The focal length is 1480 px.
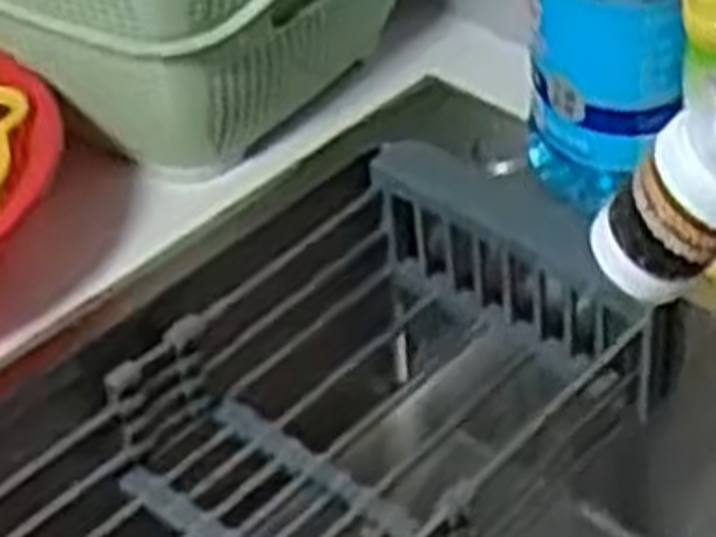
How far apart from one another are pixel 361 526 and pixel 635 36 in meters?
0.274

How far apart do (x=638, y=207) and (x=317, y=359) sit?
0.404 meters

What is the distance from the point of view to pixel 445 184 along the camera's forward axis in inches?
32.27

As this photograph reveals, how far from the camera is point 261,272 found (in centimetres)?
78.6

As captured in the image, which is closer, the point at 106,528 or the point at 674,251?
the point at 674,251

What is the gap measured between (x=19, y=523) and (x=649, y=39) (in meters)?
0.375

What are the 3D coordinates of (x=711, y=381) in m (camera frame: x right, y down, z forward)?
(0.183, 0.061, 0.765)

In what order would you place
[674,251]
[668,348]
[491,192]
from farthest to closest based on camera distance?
[491,192] > [668,348] > [674,251]

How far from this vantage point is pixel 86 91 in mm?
824

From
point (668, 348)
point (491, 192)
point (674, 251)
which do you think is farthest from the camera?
point (491, 192)

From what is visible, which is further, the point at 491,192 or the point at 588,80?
the point at 491,192

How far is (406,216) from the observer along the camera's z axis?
84.3 cm

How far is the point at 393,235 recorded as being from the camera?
34.10 inches

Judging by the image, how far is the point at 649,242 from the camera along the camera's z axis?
0.470m

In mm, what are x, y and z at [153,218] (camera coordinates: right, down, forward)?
(-107, -28, 840)

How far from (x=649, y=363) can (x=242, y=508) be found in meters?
0.212

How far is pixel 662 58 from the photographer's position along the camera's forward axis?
2.307ft

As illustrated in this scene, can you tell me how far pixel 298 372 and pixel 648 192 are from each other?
408 mm

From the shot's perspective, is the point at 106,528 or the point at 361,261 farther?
the point at 361,261

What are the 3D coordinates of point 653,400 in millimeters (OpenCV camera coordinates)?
(150, 68, 754)

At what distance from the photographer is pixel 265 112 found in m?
0.809

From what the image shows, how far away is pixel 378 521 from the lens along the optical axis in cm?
75.6

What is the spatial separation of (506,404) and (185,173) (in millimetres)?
213
